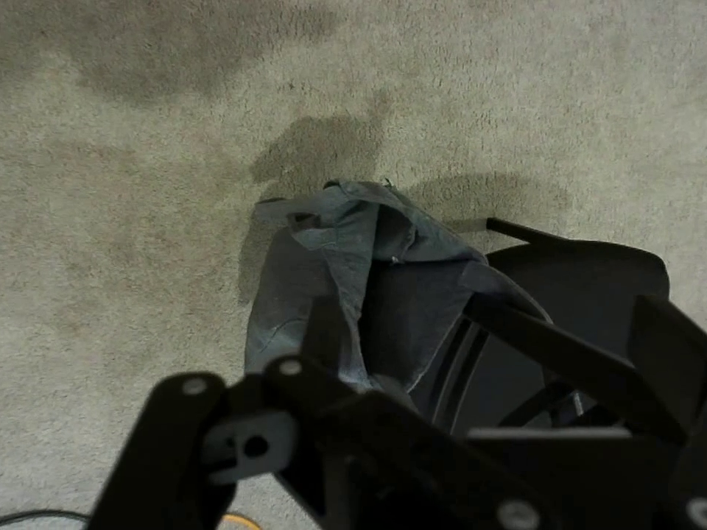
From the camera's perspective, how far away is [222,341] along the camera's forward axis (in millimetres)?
1057

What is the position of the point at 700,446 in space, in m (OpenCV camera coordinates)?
(0.055, 0.029, 0.082)

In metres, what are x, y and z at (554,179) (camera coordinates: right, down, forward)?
(0.472, -0.200, 1.239)

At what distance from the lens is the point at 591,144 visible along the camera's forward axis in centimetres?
125.7

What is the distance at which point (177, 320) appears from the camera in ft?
3.351

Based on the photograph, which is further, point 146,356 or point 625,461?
point 146,356

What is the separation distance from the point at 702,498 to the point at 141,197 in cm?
99.7

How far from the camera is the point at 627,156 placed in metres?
1.304

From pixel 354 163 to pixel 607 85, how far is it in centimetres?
66.3

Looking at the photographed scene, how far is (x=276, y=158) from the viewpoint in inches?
40.53

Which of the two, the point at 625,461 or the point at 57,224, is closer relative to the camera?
the point at 625,461

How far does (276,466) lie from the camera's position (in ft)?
0.383

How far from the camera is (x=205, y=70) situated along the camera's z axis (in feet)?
3.161

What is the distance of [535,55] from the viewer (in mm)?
1166

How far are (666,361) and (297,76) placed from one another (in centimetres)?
97.5

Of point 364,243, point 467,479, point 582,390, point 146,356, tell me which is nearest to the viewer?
point 467,479

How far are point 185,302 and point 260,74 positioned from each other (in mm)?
440

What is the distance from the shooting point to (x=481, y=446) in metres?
0.094

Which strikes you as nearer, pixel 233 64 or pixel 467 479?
pixel 467 479

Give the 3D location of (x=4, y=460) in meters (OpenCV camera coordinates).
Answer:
(-0.598, 0.337, 0.971)

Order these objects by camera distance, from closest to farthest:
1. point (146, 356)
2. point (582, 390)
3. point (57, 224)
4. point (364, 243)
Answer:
point (582, 390), point (364, 243), point (57, 224), point (146, 356)

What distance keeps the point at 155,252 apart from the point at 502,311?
2.451 ft

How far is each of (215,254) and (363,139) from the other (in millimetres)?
362
